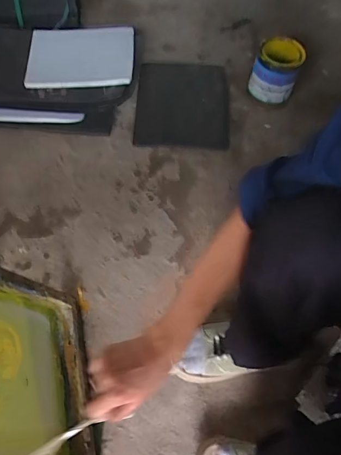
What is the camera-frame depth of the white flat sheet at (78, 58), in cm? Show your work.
Opposite edges: (27, 60), (134, 56)
Physical size parallel to the image plane ≈ 31.7 cm
Size in pixels = √((134 - 27)² + (60 - 56)²) = 107 px
Focal length ≈ 380 px
Distance from the camera = focal length × physical size / size in pixels = 380 × 31.7 / 107 = 112.6 cm
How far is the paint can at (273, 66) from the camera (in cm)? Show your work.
Opposite edges: (290, 37), (262, 102)
Physical size parallel to the image plane ≈ 17.5 cm
Size in pixels = √((290 - 262)² + (102 - 37)²) = 71 px
Distance from the camera = focal length × physical size / size in pixels = 380 × 17.5 / 71 = 93.7 cm
